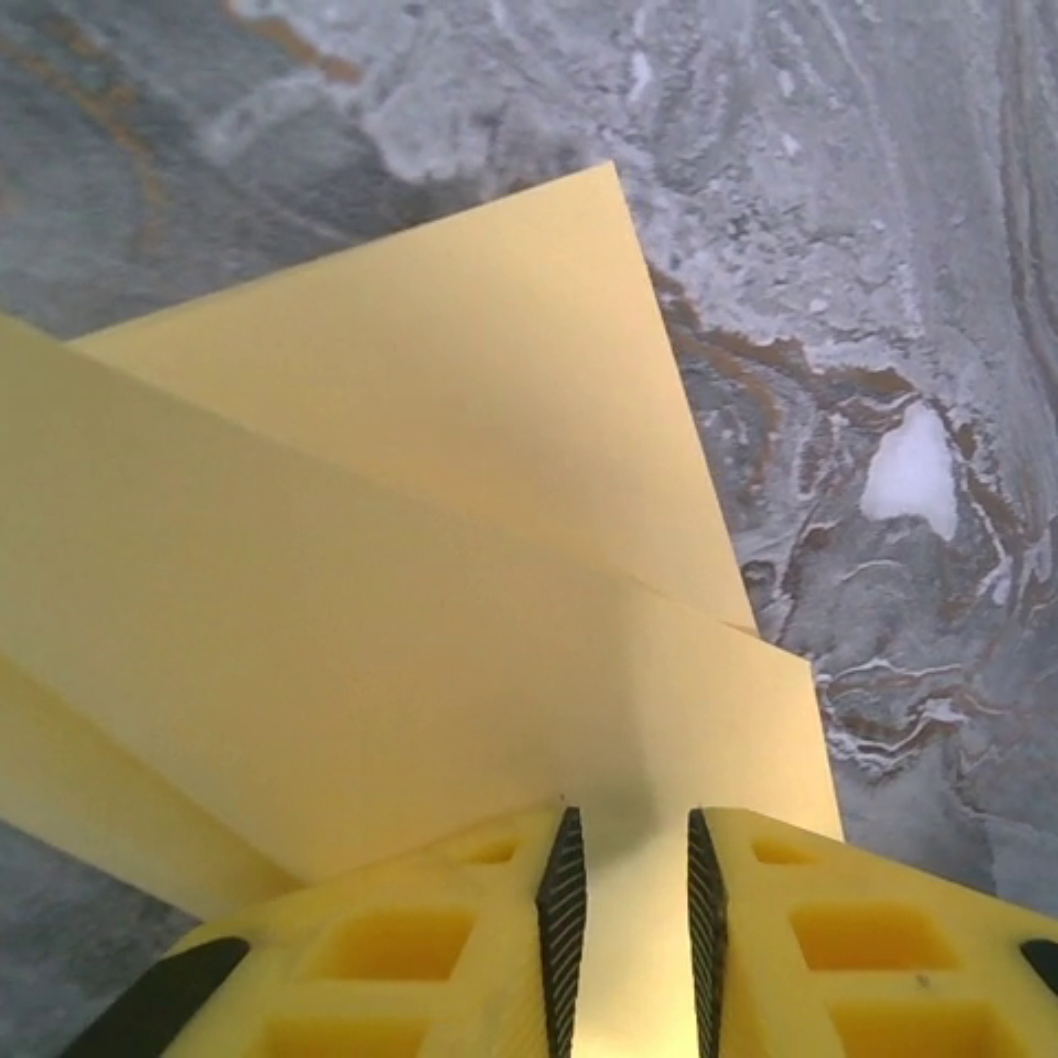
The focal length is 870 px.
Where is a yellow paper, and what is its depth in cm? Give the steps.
Location: (360, 673)
Endpoints: (237, 831), (399, 495)
Size in pixels = √((399 − 237)² + (831 − 495)²) = 373 px
True size ≈ 3.2 cm
Depth = focal length × true size / size in pixels = 870 × 3.2 / 373 = 7.5 cm
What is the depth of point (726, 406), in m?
0.102
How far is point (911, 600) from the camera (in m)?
0.124
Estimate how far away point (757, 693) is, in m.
0.107
